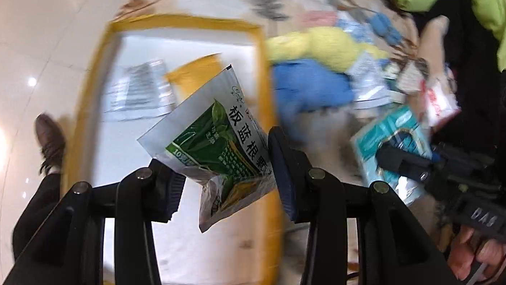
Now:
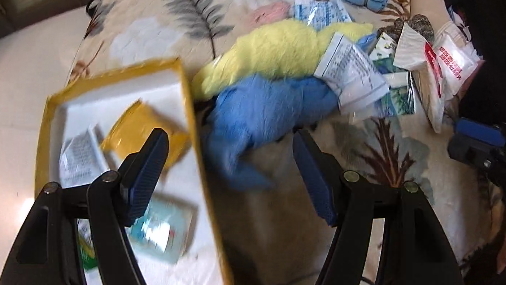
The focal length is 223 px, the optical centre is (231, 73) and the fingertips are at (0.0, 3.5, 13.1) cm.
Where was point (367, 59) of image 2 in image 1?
[381, 75]
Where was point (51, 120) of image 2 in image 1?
[107, 44]
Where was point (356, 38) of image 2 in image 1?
[375, 58]
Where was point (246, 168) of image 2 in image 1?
[296, 123]
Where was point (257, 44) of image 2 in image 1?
[319, 38]
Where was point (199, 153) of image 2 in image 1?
[268, 103]
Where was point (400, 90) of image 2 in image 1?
[396, 105]
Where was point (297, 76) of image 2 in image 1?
[336, 70]
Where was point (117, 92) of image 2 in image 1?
[189, 36]
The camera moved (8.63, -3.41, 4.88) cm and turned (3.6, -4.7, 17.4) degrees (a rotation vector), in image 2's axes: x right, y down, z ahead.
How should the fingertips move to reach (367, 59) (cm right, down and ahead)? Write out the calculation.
In image 1: (381, 75)
Lens distortion: too large to triangulate
Depth by eye ~ 19.2 cm
Right of the camera ~ 13.7 cm
Down from the camera ~ -1.5 cm
Offset = (right, down, depth) - fingertips = (13.7, -1.5, 19.2) - (0.0, 3.5, 13.1) = (13.7, -5.0, 6.1) cm
Is that point where the fingertips would close? no
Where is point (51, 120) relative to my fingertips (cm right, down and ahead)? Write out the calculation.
In image 1: (107, 44)
Lens distortion: too large to triangulate
Depth by eye ~ 19.7 cm
Right of the camera ~ -21.5 cm
Down from the camera ~ 5.6 cm
Offset = (right, down, depth) - fingertips = (-21.5, 5.6, 19.7) - (0.0, 3.5, 13.1) = (-21.5, 2.1, 6.6) cm
Is that point where the fingertips would close? no
